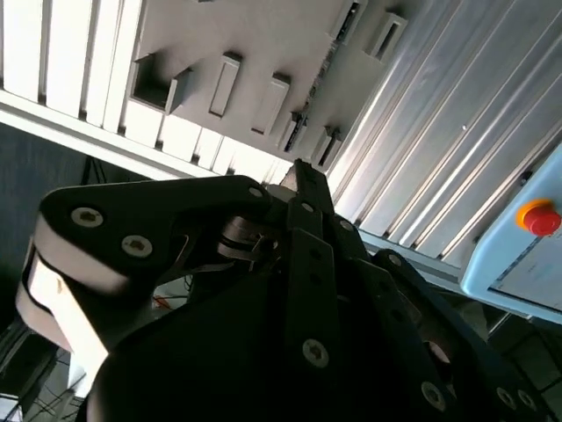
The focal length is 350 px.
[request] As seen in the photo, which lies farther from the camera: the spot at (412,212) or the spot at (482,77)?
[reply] spot at (412,212)
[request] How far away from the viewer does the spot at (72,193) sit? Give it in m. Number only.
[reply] 0.080
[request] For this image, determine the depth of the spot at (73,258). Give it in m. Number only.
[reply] 0.070
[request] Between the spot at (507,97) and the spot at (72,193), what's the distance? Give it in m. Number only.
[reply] 0.376
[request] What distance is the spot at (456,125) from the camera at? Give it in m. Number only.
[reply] 0.343
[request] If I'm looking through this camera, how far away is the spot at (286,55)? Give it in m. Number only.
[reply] 0.308
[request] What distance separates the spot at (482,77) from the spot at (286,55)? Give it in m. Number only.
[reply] 0.182
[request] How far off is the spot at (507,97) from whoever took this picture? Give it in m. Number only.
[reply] 0.327
